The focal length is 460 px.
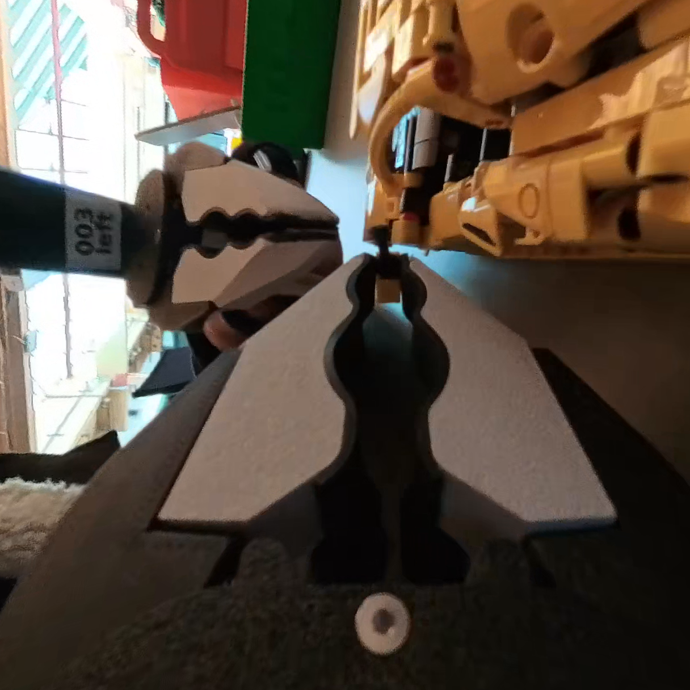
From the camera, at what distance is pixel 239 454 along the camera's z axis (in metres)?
0.077

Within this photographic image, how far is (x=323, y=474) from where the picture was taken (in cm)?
7.2

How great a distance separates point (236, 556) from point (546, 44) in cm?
8.8

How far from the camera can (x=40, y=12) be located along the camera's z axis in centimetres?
507.4

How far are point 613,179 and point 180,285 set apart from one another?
194 mm

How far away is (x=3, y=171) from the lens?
0.690 feet

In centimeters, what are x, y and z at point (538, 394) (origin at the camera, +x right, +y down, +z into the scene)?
(3.6, 0.9, 8.2)

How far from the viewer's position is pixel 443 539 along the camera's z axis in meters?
0.177

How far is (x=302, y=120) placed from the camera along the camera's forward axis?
1.827 ft

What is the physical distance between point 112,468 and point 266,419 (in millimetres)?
24

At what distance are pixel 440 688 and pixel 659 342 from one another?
9.8 cm

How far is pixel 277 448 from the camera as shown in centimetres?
7.7

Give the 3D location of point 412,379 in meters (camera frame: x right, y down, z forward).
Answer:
(0.035, 0.017, 0.230)

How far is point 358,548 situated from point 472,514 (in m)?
0.195

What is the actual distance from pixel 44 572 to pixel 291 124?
57.8 cm

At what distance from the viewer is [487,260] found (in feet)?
0.616

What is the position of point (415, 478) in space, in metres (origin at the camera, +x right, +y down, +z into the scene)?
(0.032, 0.058, 0.206)

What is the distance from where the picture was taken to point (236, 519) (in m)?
0.068
